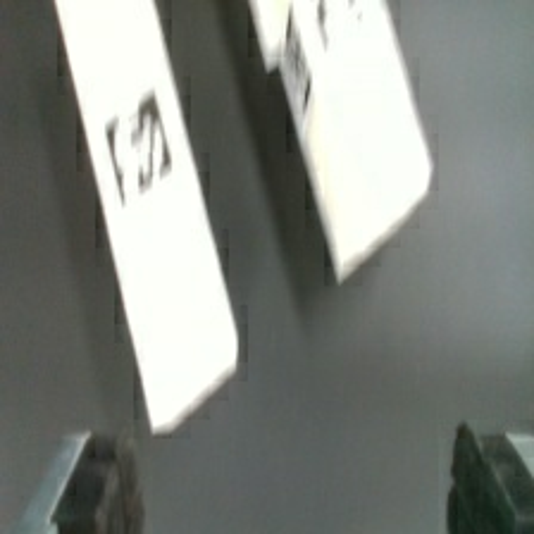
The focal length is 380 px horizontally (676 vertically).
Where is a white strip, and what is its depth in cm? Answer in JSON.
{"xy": [175, 299], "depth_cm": 13.2}
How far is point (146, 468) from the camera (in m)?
0.154
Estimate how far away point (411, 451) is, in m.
0.162
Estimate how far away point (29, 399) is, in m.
0.154
